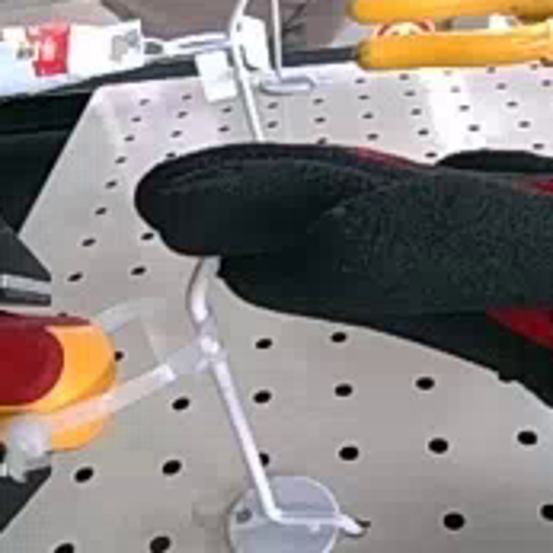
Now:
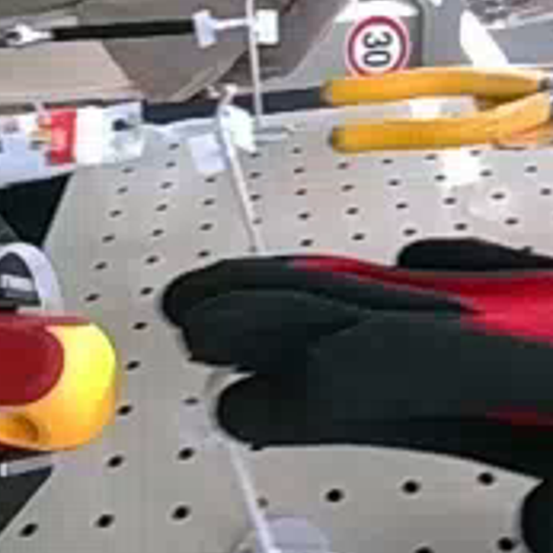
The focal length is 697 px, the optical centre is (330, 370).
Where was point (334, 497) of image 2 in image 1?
[348, 454]
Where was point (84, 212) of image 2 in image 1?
[86, 162]
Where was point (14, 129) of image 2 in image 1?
out of view
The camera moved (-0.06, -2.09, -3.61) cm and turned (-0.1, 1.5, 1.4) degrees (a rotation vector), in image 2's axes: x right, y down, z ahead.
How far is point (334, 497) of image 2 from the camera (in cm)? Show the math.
In image 1: (348, 454)
Lens distortion: small
Corrected for the turn = (348, 454) rotated by (0.1, -1.5, -1.4) degrees = (332, 452)
Parallax in y = 452 - 497 = -45 px
Pixels from centre = 452 - 370 = 82 px
Depth = (focal length * move down - pixels from centre * move ahead) / parallax = (697 * (-2.09) - 82 * (-3.61)) / (-45) = (-1456.73 - (-296.02)) / (-45) = -1160.71 / (-45) = 25.8 cm
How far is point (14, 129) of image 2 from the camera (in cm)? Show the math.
In image 1: out of view, so can't triangulate
Depth ≈ 29.1 cm
